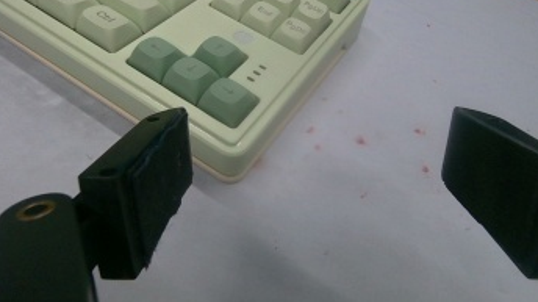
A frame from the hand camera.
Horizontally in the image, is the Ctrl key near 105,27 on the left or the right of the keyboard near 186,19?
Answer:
left
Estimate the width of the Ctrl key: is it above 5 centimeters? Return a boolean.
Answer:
false
